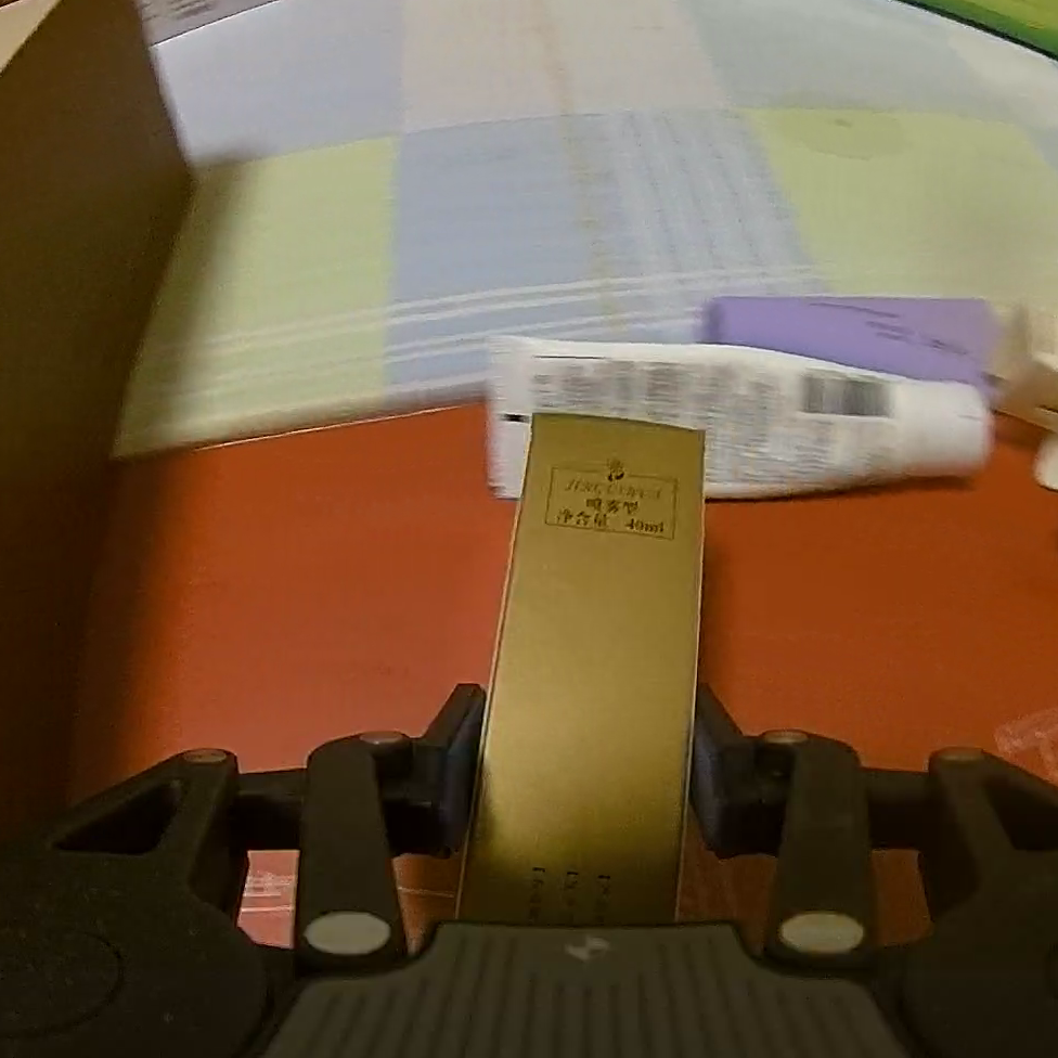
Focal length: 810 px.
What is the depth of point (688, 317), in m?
0.26
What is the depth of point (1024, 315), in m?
0.21
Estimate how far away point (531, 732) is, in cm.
12.1
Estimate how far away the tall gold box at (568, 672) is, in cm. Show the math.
True size ≈ 3.2 cm
Opposite edges: (491, 665), (695, 684)
Size in pixels = √((695 − 491)² + (684 − 665)²) = 205 px
Depth = focal length × true size ÷ size in pixels = 810 × 3.2 ÷ 205 = 12.6 cm
